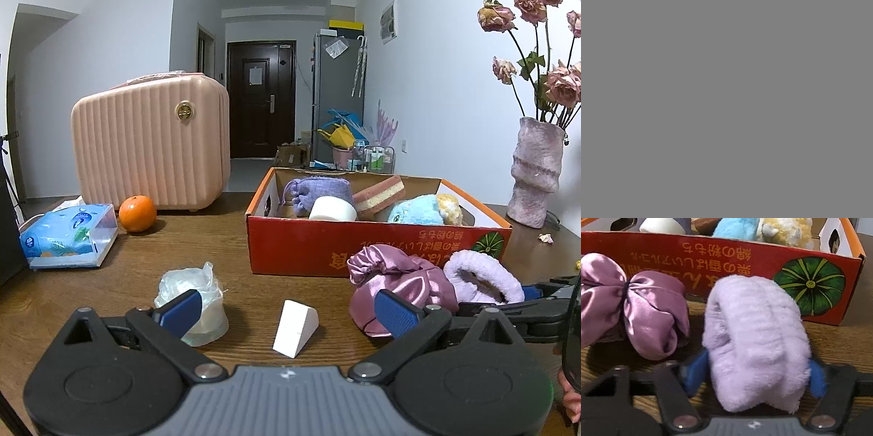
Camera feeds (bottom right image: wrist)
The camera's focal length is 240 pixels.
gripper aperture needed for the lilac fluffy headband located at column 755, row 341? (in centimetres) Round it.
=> 6 cm
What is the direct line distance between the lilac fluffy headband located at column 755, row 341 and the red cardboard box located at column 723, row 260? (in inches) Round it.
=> 4 in
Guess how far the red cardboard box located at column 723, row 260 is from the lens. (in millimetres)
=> 188 mm
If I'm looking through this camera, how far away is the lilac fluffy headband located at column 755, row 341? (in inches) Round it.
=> 4 in
